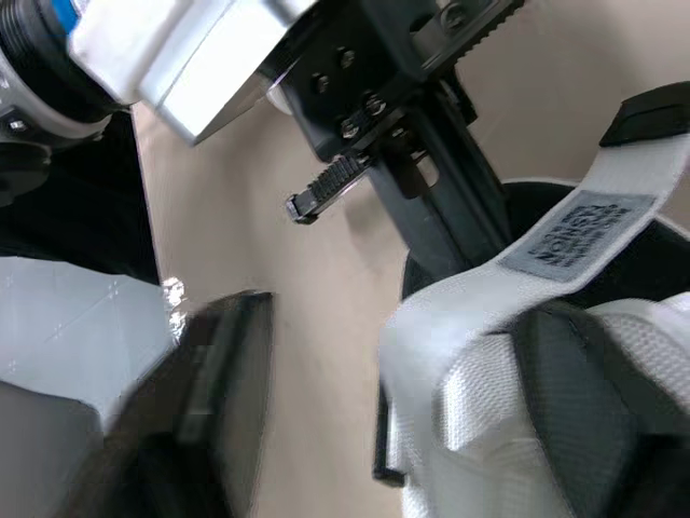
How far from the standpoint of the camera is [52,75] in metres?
0.165

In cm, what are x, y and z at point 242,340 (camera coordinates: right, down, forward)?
(-1.8, 1.4, 7.2)

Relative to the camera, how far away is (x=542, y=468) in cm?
9.0

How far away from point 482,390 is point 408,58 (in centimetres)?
8.1

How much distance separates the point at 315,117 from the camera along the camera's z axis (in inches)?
4.70

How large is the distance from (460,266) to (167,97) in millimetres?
87

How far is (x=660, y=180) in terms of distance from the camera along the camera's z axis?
9.9 centimetres

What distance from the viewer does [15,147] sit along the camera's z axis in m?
0.192

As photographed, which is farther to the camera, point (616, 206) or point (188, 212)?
point (188, 212)

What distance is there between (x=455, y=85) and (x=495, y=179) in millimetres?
34

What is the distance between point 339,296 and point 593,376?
0.512 ft

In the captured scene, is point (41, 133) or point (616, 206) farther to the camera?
point (41, 133)

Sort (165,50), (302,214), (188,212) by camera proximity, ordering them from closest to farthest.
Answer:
1. (165,50)
2. (302,214)
3. (188,212)

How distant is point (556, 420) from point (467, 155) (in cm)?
7.2

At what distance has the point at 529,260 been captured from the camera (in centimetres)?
10.0

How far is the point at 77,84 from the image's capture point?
169 mm

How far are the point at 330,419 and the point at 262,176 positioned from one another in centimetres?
14.8

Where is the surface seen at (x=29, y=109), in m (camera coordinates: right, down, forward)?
(-0.131, -0.063, 0.172)

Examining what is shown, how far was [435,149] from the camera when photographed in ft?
0.392

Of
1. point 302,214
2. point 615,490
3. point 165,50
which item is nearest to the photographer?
point 615,490

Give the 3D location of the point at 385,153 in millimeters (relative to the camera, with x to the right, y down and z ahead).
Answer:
(12, -32, 125)

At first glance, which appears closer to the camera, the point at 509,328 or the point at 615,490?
the point at 615,490

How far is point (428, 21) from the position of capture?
0.335ft
